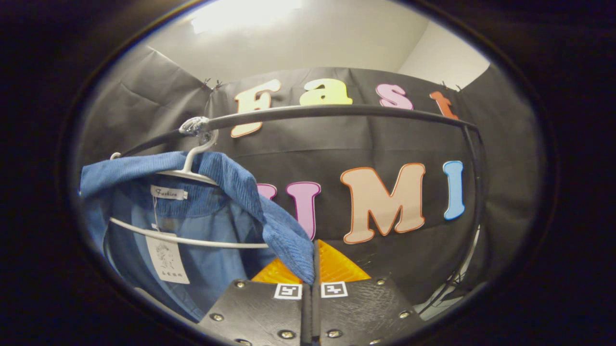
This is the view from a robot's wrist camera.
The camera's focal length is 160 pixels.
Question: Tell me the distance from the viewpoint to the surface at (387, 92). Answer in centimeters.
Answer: Roughly 62.8 cm.

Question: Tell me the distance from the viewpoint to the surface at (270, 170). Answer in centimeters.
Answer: Roughly 56.6 cm.

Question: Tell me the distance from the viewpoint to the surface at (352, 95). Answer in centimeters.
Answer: Roughly 62.6 cm.

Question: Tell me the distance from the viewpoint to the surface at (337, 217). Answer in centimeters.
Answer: Roughly 51.5 cm.

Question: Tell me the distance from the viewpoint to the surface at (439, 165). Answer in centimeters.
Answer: Roughly 50.8 cm.

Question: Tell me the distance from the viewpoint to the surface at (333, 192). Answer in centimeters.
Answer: Roughly 52.6 cm.

